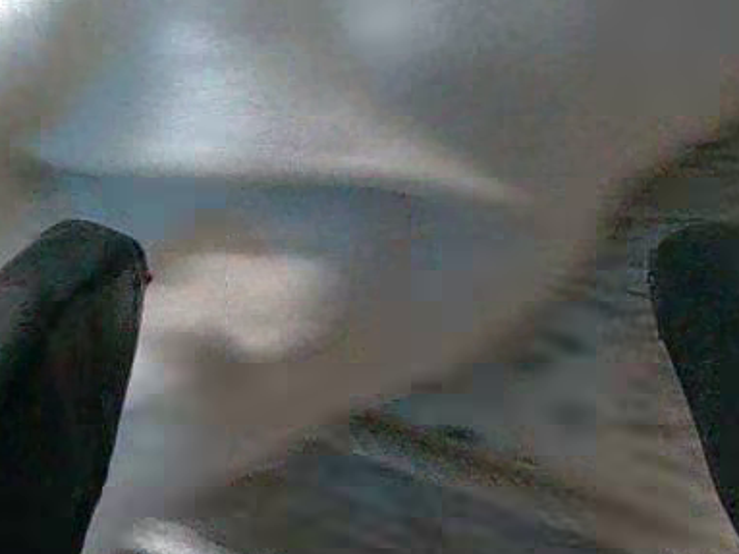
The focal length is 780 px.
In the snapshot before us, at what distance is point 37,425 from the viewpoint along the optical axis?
0.068 meters

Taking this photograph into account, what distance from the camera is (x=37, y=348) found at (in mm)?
69

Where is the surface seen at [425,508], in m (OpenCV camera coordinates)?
(0.013, 0.056, 0.198)

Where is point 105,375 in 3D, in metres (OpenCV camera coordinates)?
(-0.027, 0.010, 0.082)

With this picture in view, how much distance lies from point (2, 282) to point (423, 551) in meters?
0.151

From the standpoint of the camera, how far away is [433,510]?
198 millimetres

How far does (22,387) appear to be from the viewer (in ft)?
0.216

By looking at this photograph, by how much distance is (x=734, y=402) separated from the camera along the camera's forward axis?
0.286 ft

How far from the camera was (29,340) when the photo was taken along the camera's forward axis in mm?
68

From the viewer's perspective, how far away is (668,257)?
101 millimetres

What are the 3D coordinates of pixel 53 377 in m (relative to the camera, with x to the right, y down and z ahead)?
(-0.028, 0.009, 0.071)

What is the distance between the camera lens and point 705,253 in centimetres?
9.2

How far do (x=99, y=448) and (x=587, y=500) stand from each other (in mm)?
134

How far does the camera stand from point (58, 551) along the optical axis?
7.4 cm

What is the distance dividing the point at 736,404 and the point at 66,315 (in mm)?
69
